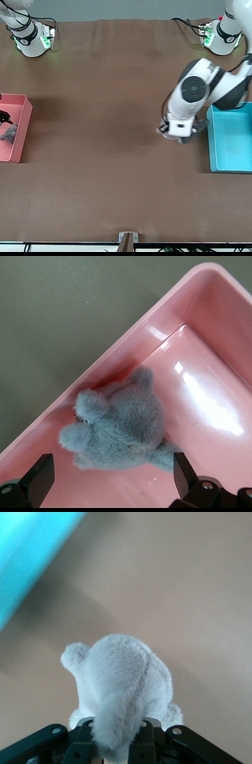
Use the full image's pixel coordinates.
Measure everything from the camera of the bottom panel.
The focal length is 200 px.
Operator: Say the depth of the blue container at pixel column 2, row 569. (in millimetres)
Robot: 242 mm
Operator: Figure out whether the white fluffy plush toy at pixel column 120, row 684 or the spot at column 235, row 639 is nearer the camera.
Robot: the white fluffy plush toy at pixel column 120, row 684
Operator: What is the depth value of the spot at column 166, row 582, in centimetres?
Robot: 30.5 cm
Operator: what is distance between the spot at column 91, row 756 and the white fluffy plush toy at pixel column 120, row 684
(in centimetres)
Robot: 6.7 cm
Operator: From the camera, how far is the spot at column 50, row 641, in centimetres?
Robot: 34.0 cm
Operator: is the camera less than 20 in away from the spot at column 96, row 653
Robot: yes
